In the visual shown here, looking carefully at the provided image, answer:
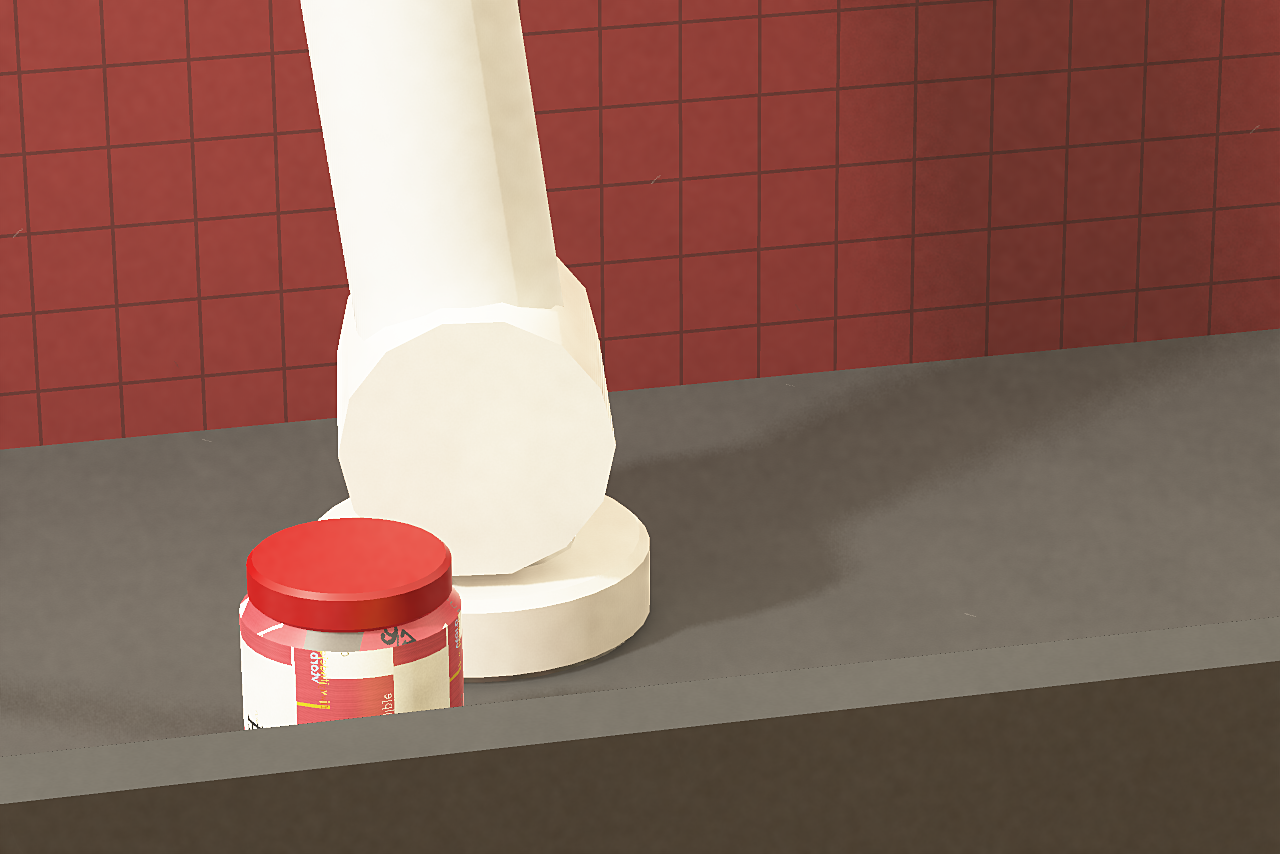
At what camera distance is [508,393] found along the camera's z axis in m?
1.71

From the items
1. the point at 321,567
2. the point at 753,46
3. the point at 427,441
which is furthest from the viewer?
the point at 753,46

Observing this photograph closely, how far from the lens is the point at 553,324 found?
1.72 meters

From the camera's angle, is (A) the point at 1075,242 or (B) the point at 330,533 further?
(A) the point at 1075,242

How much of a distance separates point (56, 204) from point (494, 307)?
0.30 meters

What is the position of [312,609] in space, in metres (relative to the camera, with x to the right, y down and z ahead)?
(-0.115, 0.064, 1.568)

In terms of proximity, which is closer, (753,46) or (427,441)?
(427,441)

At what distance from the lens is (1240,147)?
206.6 cm

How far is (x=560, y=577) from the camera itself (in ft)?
5.73

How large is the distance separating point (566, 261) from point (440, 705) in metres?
0.45

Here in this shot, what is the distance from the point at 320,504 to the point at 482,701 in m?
0.21

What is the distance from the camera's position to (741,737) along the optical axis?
2.794 feet

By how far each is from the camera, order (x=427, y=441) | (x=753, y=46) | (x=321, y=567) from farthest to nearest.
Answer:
1. (x=753, y=46)
2. (x=427, y=441)
3. (x=321, y=567)

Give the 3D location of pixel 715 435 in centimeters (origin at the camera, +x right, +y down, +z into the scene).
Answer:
(3.3, 0.4, 198.2)

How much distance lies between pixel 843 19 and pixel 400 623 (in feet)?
1.71

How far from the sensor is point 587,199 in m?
2.00

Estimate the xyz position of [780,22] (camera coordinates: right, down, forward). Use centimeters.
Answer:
(6.2, -18.0, 198.9)

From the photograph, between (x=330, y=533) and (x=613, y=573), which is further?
(x=613, y=573)

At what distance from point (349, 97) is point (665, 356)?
0.38 meters

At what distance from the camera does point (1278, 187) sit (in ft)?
6.82

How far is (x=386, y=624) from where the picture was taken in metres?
1.57

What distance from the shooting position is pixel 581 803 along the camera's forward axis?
848mm

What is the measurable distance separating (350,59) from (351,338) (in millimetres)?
131
